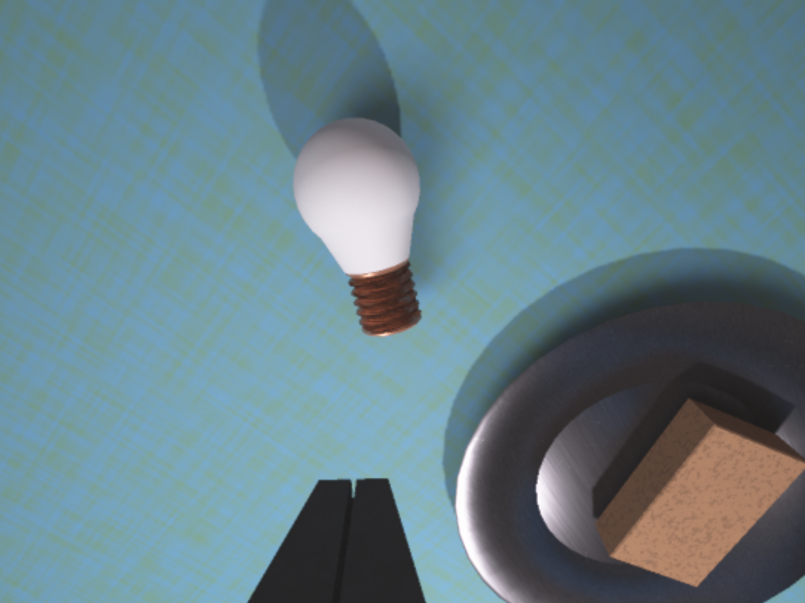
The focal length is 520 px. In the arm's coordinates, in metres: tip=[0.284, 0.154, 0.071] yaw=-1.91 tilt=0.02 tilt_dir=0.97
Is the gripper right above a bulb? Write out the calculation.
Bulb: pixel (364, 216)
Spot straight below the gripper: (382, 317)
Offset right in the picture ≈ -0.003 m
Offset up in the picture ≈ 0.039 m
Picture right, in the arm's axes = (cos(yaw), sin(yaw)) = (cos(-1.91), sin(-1.91)) = (-0.333, -0.943)
Picture up, in the arm's axes = (-sin(yaw), cos(yaw)) = (0.943, -0.333)
Move = offset right · picture right + offset up · picture up = -0.003 · (-0.333, -0.943) + 0.039 · (0.943, -0.333) = (0.038, -0.010) m
New position = tip + move = (0.284, 0.154) + (0.038, -0.010) = (0.322, 0.144) m
Length of the move = √(0.038² + (-0.010)²) = 0.039 m
Lined up (within 0.02 m)? 0.039 ≥ 0.02, so no
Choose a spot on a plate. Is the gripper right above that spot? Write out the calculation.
Plate: pixel (609, 427)
Spot straight below the gripper: (382, 317)
Offset right in the picture ≈ 0.106 m
Offset up in the picture ≈ -0.070 m
Picture right, in the arm's axes = (cos(yaw), sin(yaw)) = (cos(-1.91), sin(-1.91)) = (-0.333, -0.943)
Picture up, in the arm's axes = (-sin(yaw), cos(yaw)) = (0.943, -0.333)
Move = offset right · picture right + offset up · picture up = 0.106 · (-0.333, -0.943) + (-0.070) · (0.943, -0.333) = (-0.101, -0.077) m
New position = tip + move = (0.284, 0.154) + (-0.101, -0.077) = (0.183, 0.077) m
Length of the move = √((-0.101)² + (-0.077)²) = 0.127 m
Lined up (within 0.02 m)? 0.127 ≥ 0.02, so no
